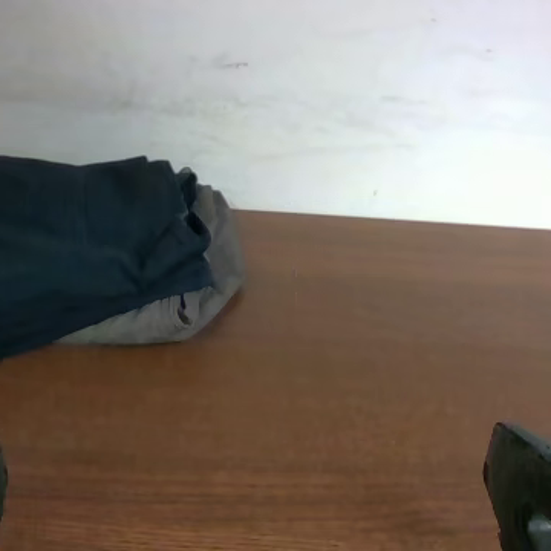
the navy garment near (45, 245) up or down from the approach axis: Down
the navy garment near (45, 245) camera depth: 40 cm
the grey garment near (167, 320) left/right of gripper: Left
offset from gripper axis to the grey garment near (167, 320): Left 6 cm and down 12 cm
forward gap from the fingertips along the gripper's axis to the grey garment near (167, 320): 25 cm
